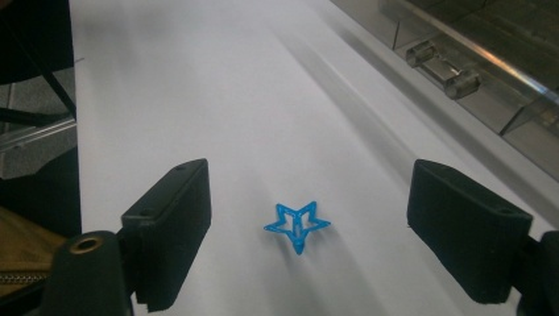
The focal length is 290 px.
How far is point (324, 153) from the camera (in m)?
0.169
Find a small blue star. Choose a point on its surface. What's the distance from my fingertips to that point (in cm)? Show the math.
Where the fingertips would meet: pixel (301, 179), depth: about 11.2 cm
Small blue star: pixel (297, 233), depth: about 14.1 cm
Ahead = object depth - fingertip depth = 14.1 - 11.2 = 2.9 cm
Right of the fingertips: about 0.0 cm
Down from the fingertips: about 2.9 cm
Straight-line distance = sqrt(ahead^2 + right^2 + down^2) = sqrt(2.9^2 + 0.0^2 + 2.9^2) = 4.1 cm
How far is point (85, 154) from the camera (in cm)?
18.3
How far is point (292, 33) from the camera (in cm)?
23.9
